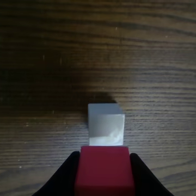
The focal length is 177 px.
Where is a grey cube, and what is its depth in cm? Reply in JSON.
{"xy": [106, 124], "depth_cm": 12.9}
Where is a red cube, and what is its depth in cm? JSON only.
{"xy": [103, 173], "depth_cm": 7.7}
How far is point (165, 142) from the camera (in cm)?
16.9
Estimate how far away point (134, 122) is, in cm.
16.0
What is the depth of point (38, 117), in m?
0.148
